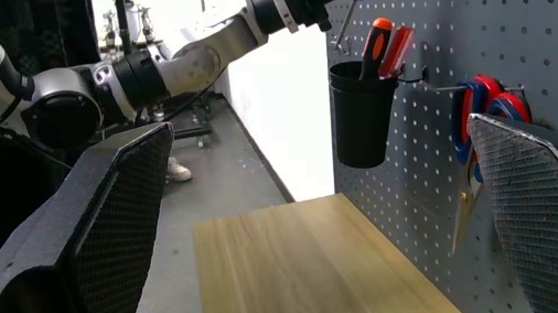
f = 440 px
Not the length, the width: how wide is the black cup located at (367, 111), in mm?
around 65 millimeters
So how far away from us is the black cup located at (367, 111) in this picture, in mm?
around 505 millimeters
